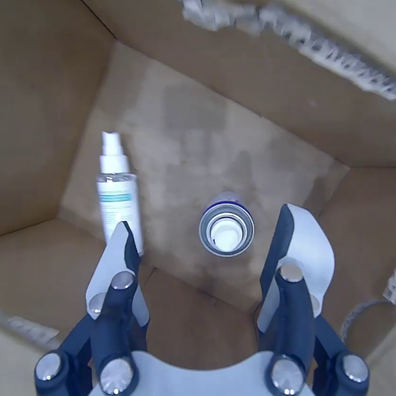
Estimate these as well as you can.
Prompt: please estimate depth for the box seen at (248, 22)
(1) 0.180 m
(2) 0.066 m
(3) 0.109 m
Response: (3)

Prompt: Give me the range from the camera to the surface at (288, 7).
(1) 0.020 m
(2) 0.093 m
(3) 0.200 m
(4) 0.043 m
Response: (2)

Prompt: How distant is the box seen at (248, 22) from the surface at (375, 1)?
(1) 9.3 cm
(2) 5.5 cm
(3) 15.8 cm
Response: (2)

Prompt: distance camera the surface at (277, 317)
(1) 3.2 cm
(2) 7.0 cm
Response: (2)

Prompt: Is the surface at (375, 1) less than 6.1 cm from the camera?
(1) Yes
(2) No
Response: (2)

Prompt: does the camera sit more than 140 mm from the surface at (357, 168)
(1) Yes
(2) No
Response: (1)

